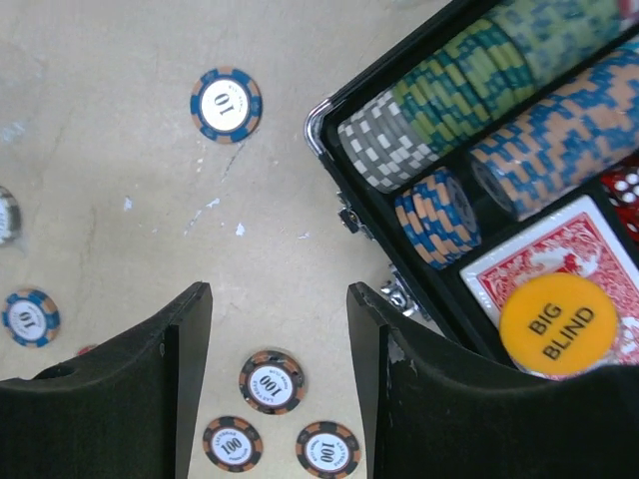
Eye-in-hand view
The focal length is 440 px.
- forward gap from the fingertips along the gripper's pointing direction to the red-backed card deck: 0.04 m
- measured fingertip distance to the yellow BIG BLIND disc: 0.14 m
